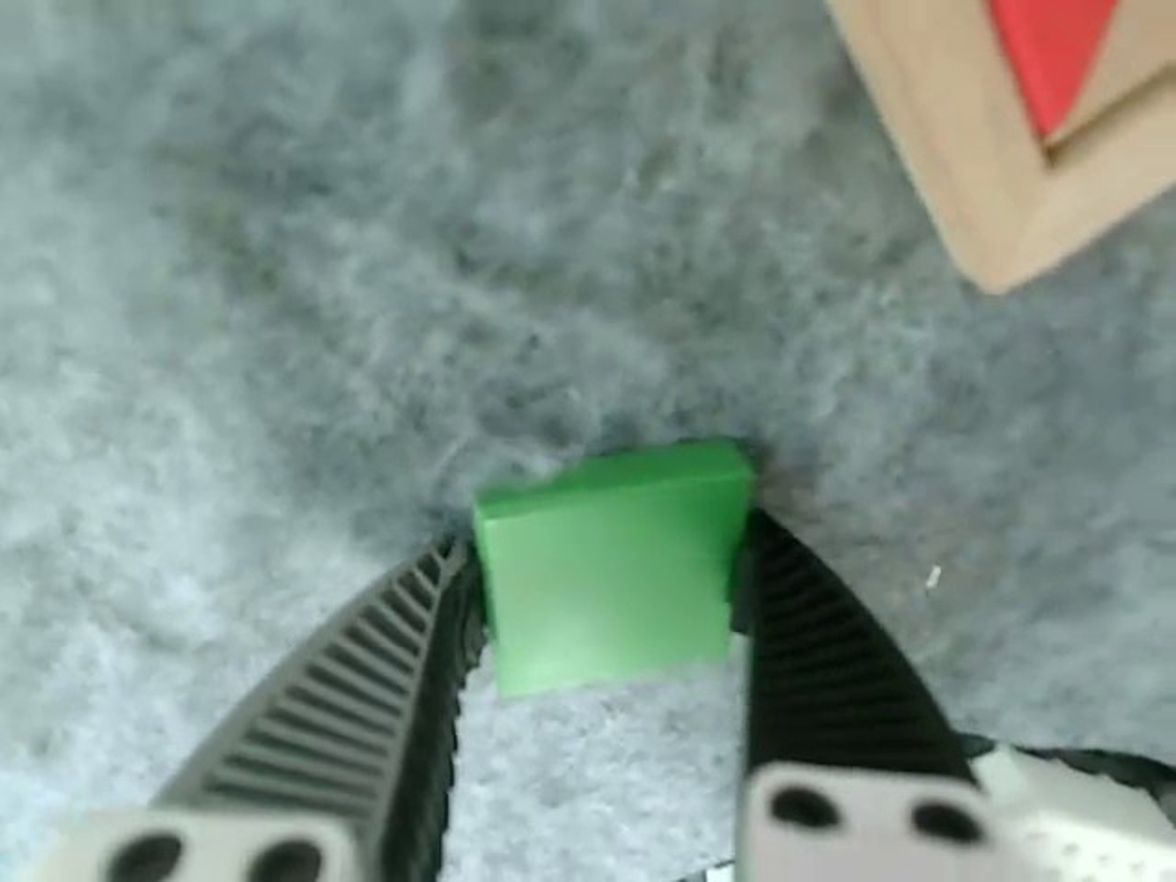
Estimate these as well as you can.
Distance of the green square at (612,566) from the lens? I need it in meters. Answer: The camera is 0.114 meters from the green square at (612,566).
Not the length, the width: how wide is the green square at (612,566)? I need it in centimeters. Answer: The green square at (612,566): about 3.6 centimeters.
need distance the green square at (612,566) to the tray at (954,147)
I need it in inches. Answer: roughly 2.5 inches
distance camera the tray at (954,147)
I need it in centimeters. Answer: 8.4 centimeters, roughly.
